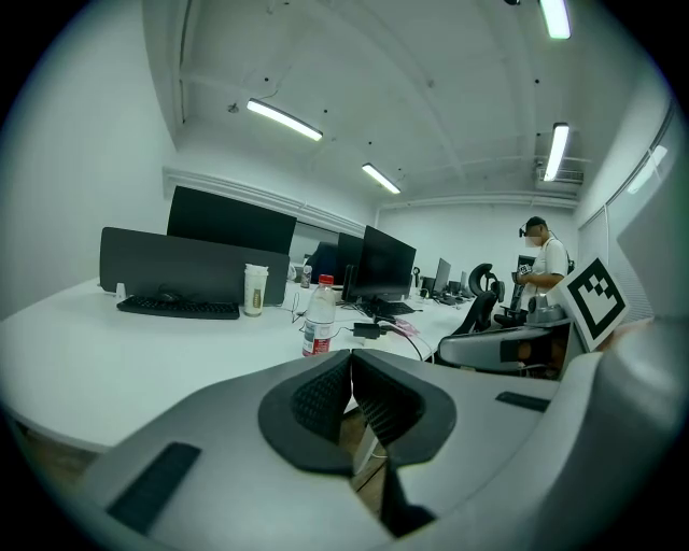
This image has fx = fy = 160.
<question>How far back from the lens is the bottle @ (318, 318)? [feet]</question>
<answer>The bottle @ (318, 318) lies at roughly 1.1 feet from the camera.</answer>
<question>So which is further, the surface at (424, 177) or the surface at (218, 181)?</question>
<answer>Of the surface at (424, 177) and the surface at (218, 181), the more remote from the camera is the surface at (424, 177).</answer>
<question>Which has the larger distance to the camera, the surface at (391, 183) or the surface at (384, 399)?</question>
<answer>Checking the surface at (391, 183) against the surface at (384, 399), the farther from the camera turns out to be the surface at (391, 183).</answer>
<question>need distance the bottle @ (318, 318) to the surface at (391, 183)
[feet]</question>
<answer>A string stretched from the bottle @ (318, 318) to the surface at (391, 183) would measure 11.8 feet.</answer>
<question>So how much further back is the surface at (387, 231) than the surface at (322, 153), then? [feet]</question>
<answer>The surface at (387, 231) is more remote from the camera than the surface at (322, 153) by 4.7 feet.</answer>
<question>Please verify whether the lens is less than 23 feet from the surface at (299, 151).</question>
<answer>Yes</answer>
<question>Estimate the true distance between the surface at (218, 181) and the surface at (424, 177). [feet]</question>
<answer>Taking depth into account, the surface at (218, 181) and the surface at (424, 177) are 14.1 feet apart.</answer>
<question>What's the distance between the surface at (384, 399) and the surface at (299, 151)? [feet]</question>
<answer>distance from the surface at (384, 399) to the surface at (299, 151) is roughly 13.4 feet</answer>
